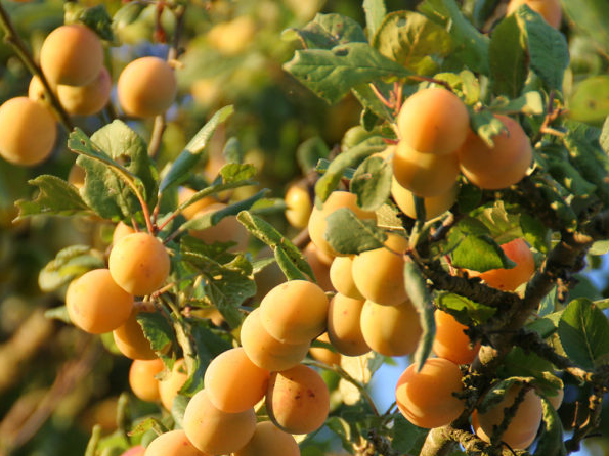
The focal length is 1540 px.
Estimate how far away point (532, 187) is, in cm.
61.4
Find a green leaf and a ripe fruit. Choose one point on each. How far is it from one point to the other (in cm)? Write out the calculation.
Green leaf: at (342, 70), depth ≈ 61.3 cm
Ripe fruit: at (496, 157), depth ≈ 58.8 cm
Difference in the image plane ≈ 6.9 cm
Depth difference = 61.3 − 58.8 = 2.5 cm
Distance = √(difference in the image plane² + depth difference²) = √(6.9² + 2.5²) = 7.3 cm
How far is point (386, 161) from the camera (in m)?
0.613
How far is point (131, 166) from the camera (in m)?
0.783
